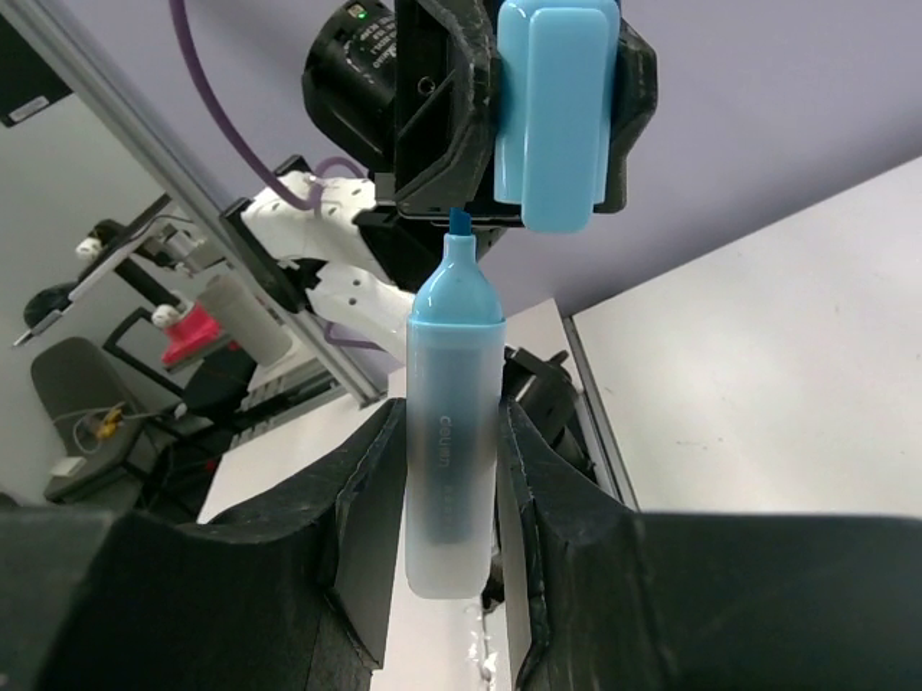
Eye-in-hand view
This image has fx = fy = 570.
**Question:** For a 0.04 metres opening, is the light-blue marker at x=455, y=330 narrow enough? Return a boolean.
**Answer:** true

**Question:** Could you estimate how far the light-blue marker at x=455, y=330 is from the camera? Report lengths in m.
**Answer:** Looks like 0.13 metres.

